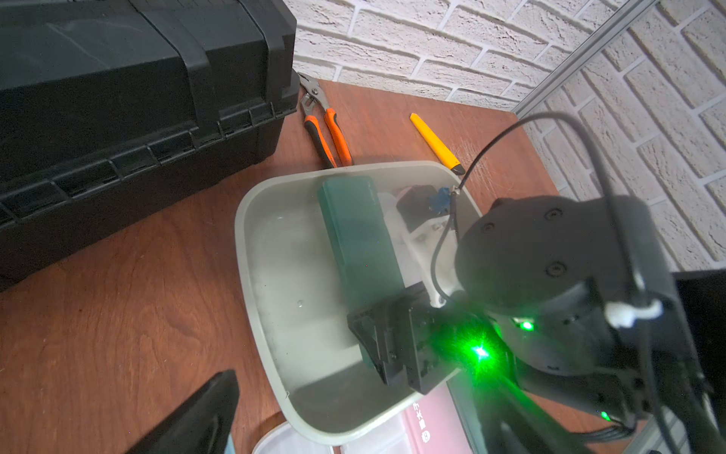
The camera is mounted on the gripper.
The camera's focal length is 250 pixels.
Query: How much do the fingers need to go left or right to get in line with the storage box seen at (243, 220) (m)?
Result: Left 0.114 m
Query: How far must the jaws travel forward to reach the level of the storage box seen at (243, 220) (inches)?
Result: 6.7 in
